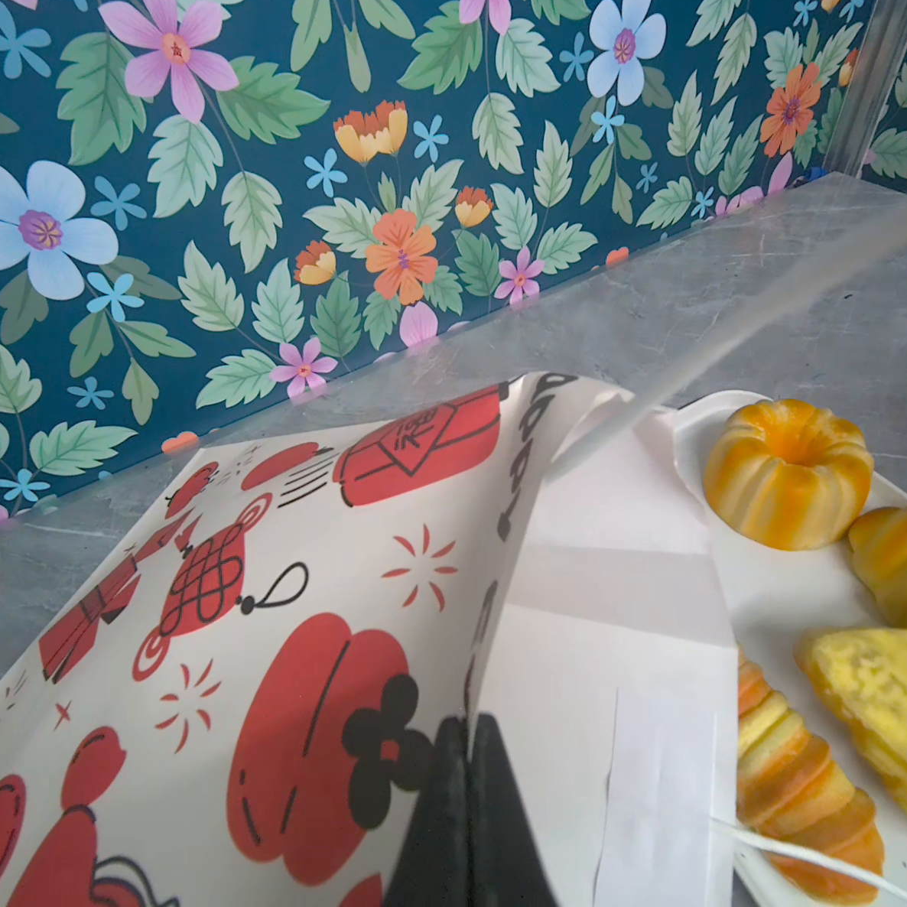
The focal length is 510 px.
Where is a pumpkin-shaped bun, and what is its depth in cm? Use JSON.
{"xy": [789, 469], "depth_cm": 29.8}
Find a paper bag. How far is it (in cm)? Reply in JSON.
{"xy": [193, 755], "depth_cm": 13.2}
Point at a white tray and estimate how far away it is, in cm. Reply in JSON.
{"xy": [789, 593], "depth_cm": 29.9}
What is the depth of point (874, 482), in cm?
33.0
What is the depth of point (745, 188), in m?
0.631
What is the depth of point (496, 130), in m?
0.459
